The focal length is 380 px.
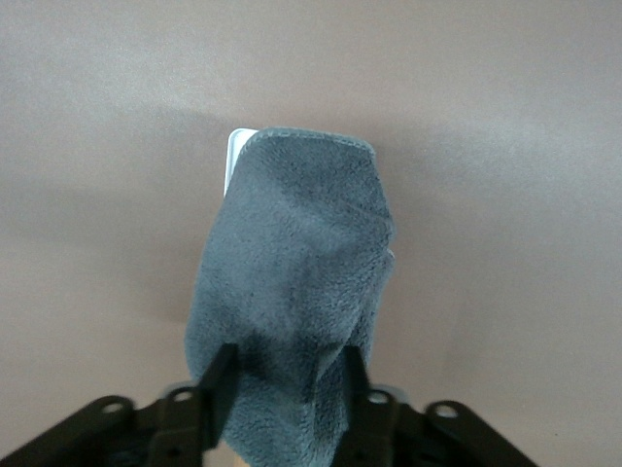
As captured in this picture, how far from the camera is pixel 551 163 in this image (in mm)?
312

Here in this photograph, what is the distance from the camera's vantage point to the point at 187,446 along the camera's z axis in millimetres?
87

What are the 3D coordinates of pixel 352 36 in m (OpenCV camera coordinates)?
(0.027, -0.145, 0.269)

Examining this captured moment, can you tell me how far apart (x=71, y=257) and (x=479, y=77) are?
350mm

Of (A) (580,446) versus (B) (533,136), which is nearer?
(B) (533,136)

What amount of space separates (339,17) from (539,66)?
6.26 inches

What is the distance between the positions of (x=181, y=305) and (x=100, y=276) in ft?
0.23

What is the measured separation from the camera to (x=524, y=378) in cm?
37.8

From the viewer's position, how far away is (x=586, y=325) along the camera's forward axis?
36.5cm

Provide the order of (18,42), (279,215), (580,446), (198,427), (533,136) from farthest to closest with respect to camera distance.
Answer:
(580,446) → (533,136) → (18,42) → (279,215) → (198,427)

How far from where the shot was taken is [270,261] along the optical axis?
0.512 ft

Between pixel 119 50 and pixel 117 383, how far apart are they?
10.93 inches

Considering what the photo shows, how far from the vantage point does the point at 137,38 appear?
258 mm

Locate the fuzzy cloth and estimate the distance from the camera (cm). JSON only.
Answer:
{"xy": [292, 253], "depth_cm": 15.5}

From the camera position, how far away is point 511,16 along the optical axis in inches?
10.81

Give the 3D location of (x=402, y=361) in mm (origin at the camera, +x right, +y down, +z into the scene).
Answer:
(85, 118, 359)

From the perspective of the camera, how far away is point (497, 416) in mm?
390

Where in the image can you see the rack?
(233, 147)

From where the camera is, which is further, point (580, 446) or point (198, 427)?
point (580, 446)
